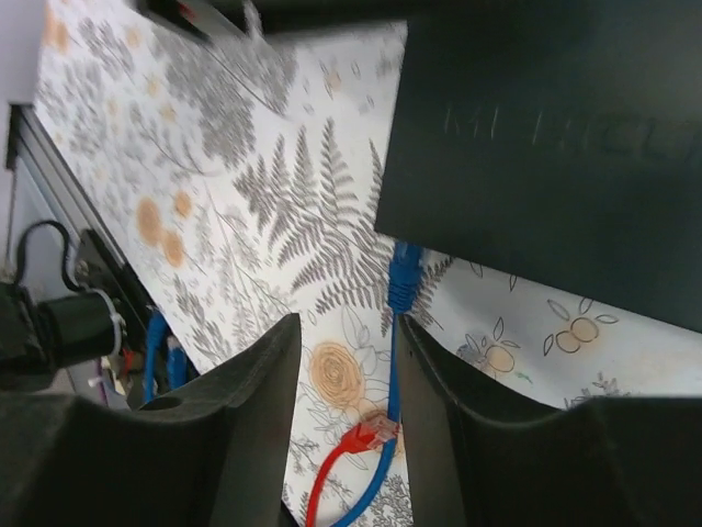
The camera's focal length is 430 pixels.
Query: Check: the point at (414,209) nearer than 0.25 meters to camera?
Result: yep
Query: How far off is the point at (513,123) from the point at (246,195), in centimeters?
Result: That's roughly 17.6 centimeters.
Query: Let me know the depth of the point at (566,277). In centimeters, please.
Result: Depth: 14.0 centimeters.
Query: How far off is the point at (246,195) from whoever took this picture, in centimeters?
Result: Looks like 27.2 centimeters.
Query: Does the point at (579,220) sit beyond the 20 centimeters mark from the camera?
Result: nope
